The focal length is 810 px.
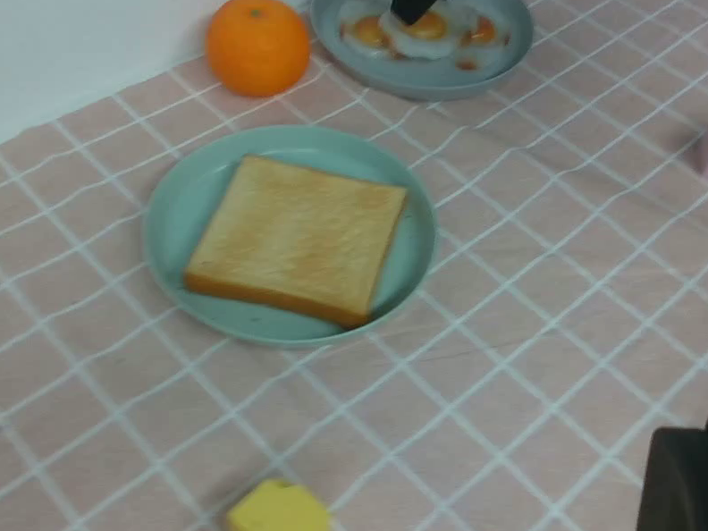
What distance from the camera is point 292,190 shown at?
564 mm

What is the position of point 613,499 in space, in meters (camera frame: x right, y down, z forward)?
(0.146, 0.132, 0.446)

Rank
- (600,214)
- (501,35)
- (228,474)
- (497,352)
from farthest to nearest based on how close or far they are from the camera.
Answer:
(501,35) > (600,214) > (497,352) > (228,474)

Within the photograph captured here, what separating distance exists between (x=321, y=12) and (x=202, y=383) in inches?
14.51

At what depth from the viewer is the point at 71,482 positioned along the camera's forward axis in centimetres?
44.1

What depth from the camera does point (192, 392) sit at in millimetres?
483

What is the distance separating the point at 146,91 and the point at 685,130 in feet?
1.471

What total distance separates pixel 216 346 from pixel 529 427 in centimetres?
19.8

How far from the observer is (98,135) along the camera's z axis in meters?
0.629

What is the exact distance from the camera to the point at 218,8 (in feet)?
2.158

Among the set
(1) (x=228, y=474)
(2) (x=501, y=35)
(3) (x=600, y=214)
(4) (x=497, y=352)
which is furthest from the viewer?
(2) (x=501, y=35)

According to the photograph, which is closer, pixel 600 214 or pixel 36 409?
pixel 36 409

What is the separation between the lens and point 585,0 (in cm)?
80.5

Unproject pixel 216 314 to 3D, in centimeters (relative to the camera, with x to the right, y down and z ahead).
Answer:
(-8.7, 3.1, 51.9)

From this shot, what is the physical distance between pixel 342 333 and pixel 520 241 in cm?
16.6

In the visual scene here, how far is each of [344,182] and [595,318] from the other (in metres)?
0.195

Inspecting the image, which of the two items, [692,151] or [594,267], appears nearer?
[594,267]

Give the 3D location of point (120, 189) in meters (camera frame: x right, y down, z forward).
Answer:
(-0.168, -0.055, 0.593)

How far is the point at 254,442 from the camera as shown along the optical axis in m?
0.462

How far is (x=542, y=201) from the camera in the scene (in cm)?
61.4

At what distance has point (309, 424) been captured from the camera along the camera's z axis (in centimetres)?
47.2

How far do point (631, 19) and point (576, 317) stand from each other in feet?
1.291

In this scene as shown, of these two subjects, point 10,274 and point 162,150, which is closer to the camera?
point 10,274
